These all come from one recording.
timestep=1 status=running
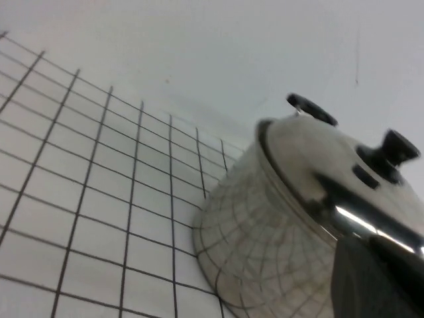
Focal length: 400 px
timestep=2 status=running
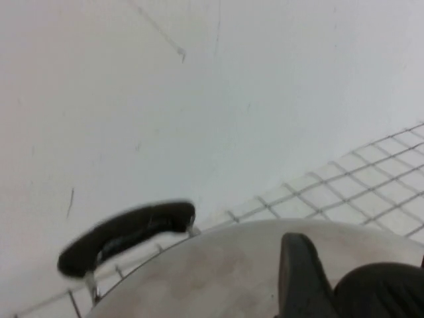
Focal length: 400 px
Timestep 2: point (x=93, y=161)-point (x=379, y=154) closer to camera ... point (x=93, y=161)
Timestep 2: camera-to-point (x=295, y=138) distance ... 21.3 in
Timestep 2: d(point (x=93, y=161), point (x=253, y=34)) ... 7.8 in
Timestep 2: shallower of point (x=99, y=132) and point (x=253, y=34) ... point (x=99, y=132)
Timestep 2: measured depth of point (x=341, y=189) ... 24.1 in
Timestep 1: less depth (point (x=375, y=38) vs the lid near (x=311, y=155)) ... the lid near (x=311, y=155)
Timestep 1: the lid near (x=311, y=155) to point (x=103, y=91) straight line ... 12.7 in
